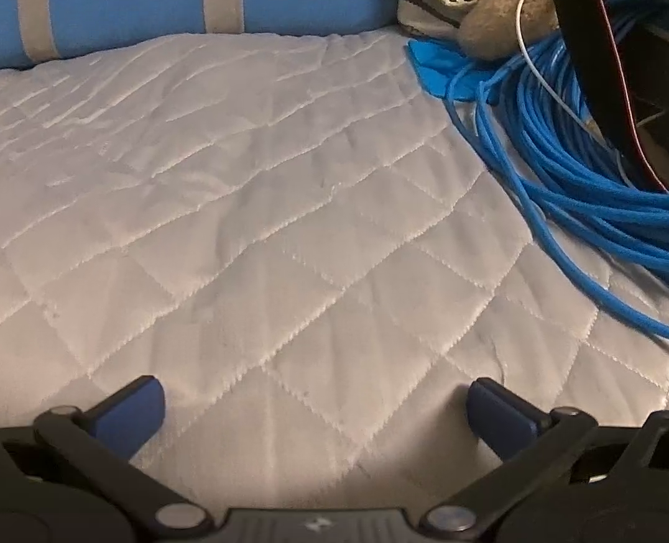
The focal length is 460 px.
### the depth at the surface at (404, 447), in mm?
138

### the depth at the surface at (38, 255), in mm?
185

### the depth at the surface at (205, 13), in mm?
419

### the depth at the surface at (297, 225), in mm?
214

